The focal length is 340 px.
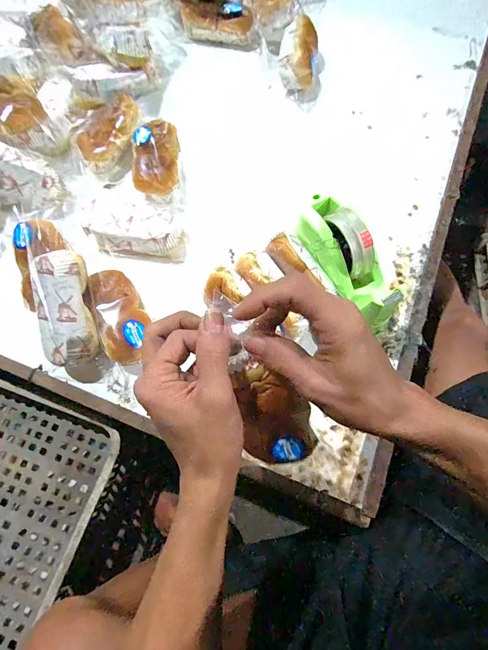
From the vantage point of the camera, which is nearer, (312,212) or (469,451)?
(469,451)

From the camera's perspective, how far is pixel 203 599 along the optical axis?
0.223 metres

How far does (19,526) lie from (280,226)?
672 mm

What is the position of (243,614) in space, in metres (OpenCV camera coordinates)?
(0.000, 0.290, 0.338)

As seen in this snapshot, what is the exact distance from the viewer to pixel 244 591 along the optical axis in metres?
0.353

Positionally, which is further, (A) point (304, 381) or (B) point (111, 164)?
(B) point (111, 164)

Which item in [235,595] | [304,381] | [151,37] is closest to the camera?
[304,381]

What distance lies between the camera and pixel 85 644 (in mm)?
252

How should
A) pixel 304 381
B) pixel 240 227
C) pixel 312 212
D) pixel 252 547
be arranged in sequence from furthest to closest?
pixel 240 227 → pixel 312 212 → pixel 252 547 → pixel 304 381

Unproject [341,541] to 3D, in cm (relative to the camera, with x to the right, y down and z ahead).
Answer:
(11.7, 26.0, 40.5)

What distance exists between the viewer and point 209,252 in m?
0.532

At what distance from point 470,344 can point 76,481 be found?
713 millimetres

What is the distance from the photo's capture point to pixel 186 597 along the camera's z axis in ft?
0.726

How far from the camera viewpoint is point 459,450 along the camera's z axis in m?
0.226

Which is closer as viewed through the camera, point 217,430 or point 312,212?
point 217,430

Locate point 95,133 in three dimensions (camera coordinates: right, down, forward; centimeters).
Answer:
(-23.4, -30.1, 53.1)

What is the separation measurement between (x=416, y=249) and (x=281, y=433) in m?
0.407

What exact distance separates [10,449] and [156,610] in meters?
0.539

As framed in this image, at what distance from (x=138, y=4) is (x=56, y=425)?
742 mm

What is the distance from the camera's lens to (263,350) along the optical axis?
0.743ft

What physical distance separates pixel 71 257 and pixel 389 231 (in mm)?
475

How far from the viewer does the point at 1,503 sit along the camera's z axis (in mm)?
588

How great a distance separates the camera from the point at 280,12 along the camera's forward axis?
2.008ft
